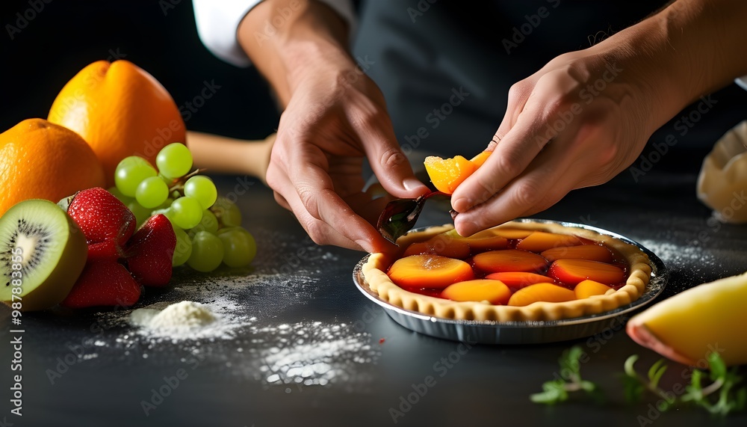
<question>Across, is the whole orange at (119, 112) bigger than 0.15 m? Format: JSON</question>
<answer>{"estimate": false}</answer>
<question>At what distance from the camera does the golden pie crust at (512, 311) appear, in m? Round it. Format: JSON</question>
<answer>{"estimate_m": 0.65}</answer>
<question>Estimate how far the bunch of green grapes at (185, 209) lies from the whole orange at (119, 112) in the physical scene. Answer in m. Round it. Format: JSON</question>
<answer>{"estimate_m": 0.13}</answer>
<question>Between the bunch of green grapes at (185, 209) and the fruit tart at (509, 272), which object is physically bigger? Format: JSON</question>
<answer>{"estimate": "fruit tart"}</answer>
<question>Can you estimate how long the pile of powdered sugar at (181, 322) is, in m? Round it. Format: JSON</question>
<answer>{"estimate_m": 0.07}</answer>
<question>Between the whole orange at (119, 112) and the aluminum pie tin at (532, 326), which is nearer the lens? Format: JSON</question>
<answer>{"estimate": "aluminum pie tin"}</answer>
<question>i need the depth for the pile of powdered sugar at (181, 322)
Answer in m. Round it. Format: JSON</question>
<answer>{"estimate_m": 0.71}</answer>
